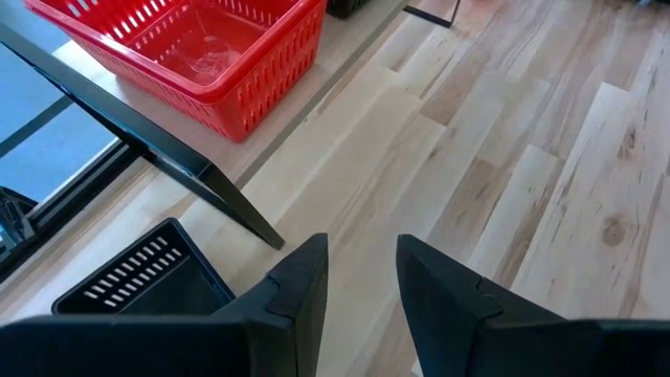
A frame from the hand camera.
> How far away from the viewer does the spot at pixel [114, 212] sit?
36.1 cm
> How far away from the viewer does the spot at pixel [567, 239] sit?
34.0 cm
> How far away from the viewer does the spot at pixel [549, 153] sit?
38.6 cm
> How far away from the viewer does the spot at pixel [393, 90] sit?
43.2 cm
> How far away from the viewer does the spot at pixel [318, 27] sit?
21.6 cm
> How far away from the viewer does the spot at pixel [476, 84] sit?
43.4 cm
